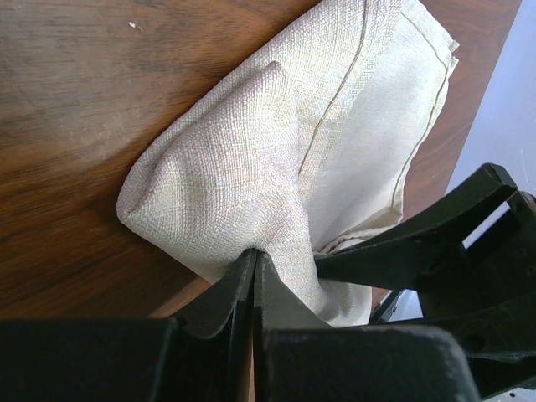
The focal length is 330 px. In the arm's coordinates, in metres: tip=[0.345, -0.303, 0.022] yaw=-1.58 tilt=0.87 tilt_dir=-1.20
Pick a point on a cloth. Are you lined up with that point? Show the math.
Cloth: at (286, 165)
Going straight down, the gripper lands at: (236, 245)
Offset right in the picture ≈ 0.012 m
Offset up in the picture ≈ 0.044 m
Picture right, in the arm's axes = (cos(yaw), sin(yaw)) = (cos(-1.58), sin(-1.58)) = (-0.009, -1.000)
Picture up, in the arm's axes = (-sin(yaw), cos(yaw)) = (1.000, -0.009)
Move = offset right · picture right + offset up · picture up = 0.012 · (-0.009, -1.000) + 0.044 · (1.000, -0.009) = (0.044, -0.012) m
New position = tip + move = (0.345, -0.303) + (0.044, -0.012) = (0.389, -0.315) m
Distance to move = √(0.044² + (-0.012)²) = 0.046 m
Lined up (within 0.02 m)? 0.046 ≥ 0.02, so no
